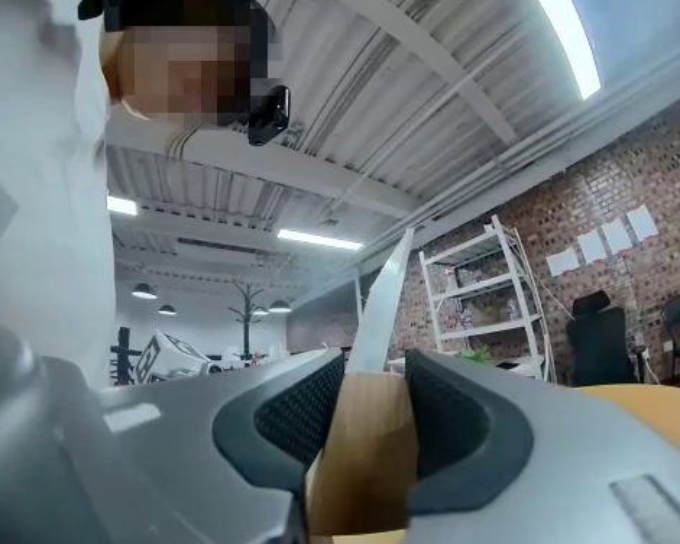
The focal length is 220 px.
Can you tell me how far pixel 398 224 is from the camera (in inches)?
116.69

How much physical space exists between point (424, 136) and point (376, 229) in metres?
2.10

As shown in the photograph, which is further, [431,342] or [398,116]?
[431,342]

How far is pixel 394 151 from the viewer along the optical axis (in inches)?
83.94

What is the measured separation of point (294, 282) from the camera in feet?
17.89

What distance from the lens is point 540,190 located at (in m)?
1.68

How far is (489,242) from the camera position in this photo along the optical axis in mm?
1896

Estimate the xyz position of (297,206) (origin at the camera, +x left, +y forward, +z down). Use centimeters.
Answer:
(64.3, 312.6, -95.3)

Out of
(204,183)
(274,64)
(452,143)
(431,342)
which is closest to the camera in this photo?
(274,64)

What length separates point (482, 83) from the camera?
1.22m

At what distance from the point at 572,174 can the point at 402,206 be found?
209.4 centimetres

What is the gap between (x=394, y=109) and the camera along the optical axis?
1.62 meters

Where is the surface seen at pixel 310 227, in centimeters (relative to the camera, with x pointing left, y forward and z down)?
(52.0, 372.8, -75.2)

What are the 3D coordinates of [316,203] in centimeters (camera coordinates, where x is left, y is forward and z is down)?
(36.1, 306.9, -98.4)

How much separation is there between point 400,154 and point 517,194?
1.49 m

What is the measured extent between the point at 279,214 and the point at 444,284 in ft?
8.77

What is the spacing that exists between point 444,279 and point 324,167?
2162 mm

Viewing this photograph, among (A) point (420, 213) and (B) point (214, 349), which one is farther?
(B) point (214, 349)

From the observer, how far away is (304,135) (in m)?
1.93

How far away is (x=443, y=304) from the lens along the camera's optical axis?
281.9 cm

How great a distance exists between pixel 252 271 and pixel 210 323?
1946 mm

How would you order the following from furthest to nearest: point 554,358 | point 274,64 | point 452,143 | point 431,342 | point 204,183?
point 431,342 > point 204,183 > point 452,143 > point 554,358 > point 274,64
